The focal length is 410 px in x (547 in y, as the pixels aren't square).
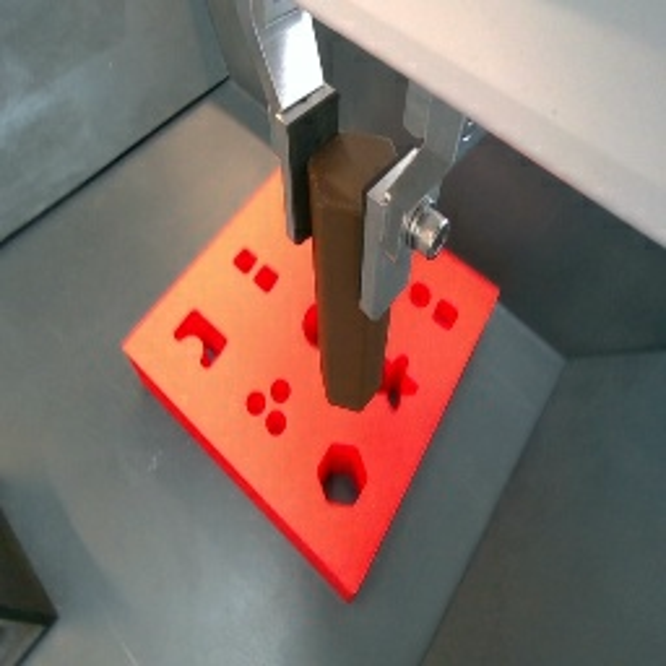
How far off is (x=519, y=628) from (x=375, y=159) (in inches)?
9.78

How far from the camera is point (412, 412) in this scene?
31.1 centimetres

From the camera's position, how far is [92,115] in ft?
1.522

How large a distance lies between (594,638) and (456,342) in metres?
0.171

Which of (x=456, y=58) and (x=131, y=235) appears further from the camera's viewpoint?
(x=131, y=235)

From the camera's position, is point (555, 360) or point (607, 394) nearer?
point (607, 394)

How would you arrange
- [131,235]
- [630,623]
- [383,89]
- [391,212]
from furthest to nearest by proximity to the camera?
[131,235] → [383,89] → [630,623] → [391,212]

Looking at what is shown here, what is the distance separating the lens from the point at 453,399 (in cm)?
37.2

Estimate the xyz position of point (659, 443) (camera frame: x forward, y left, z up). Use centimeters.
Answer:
(28.0, -23.2, -5.8)

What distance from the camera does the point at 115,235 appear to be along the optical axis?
43.7 centimetres

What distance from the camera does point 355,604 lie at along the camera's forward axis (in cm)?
30.3

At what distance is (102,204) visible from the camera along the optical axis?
0.454 m

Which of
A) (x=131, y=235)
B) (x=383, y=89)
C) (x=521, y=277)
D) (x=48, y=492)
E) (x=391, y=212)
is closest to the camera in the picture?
(x=391, y=212)

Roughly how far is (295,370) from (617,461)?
24.2 centimetres

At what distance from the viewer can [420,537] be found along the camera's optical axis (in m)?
0.323

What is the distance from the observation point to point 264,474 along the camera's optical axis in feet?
0.946

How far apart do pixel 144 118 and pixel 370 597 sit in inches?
18.53

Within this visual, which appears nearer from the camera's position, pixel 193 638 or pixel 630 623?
pixel 630 623

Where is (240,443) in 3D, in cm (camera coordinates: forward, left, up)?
(29.7, 6.2, -6.1)

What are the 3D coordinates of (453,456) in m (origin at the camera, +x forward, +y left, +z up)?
(0.350, -0.111, -0.080)

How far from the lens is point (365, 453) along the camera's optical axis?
29.7 cm

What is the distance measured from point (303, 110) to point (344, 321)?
0.199 feet

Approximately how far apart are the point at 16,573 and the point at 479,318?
0.378 m
